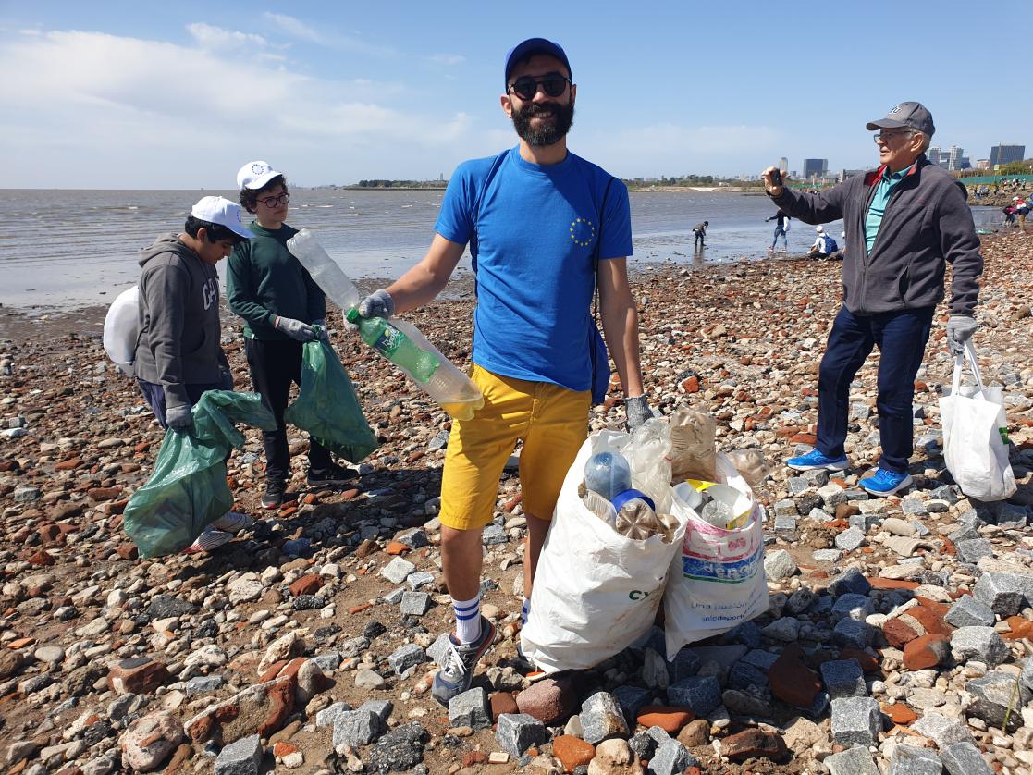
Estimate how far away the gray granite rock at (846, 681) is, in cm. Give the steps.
Endpoints: (821, 678), (864, 678)
Actual size ~ 16.8 cm
Size in the image = 864 - 821 = 43 px
Focal length ~ 670 px
Depth = focal length * actual size / size in the image = 670 * 16.8 / 43 = 261.8 cm
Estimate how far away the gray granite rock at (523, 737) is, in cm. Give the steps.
Endpoints: (495, 735), (545, 735)
Actual size ~ 19.7 cm
Size in the image = 545 - 495 = 50 px
Depth = focal length * actual size / size in the image = 670 * 19.7 / 50 = 264.0 cm
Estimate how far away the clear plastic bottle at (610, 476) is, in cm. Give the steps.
Endpoints: (608, 451), (608, 500)
Actual size ~ 18.6 cm
Size in the image = 500 - 451 = 49 px
Depth = focal length * actual size / size in the image = 670 * 18.6 / 49 = 254.3 cm
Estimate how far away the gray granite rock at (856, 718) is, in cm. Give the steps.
Endpoints: (830, 721), (881, 721)
Actual size ~ 18.5 cm
Size in the image = 881 - 830 = 51 px
Depth = focal length * actual size / size in the image = 670 * 18.5 / 51 = 243.0 cm
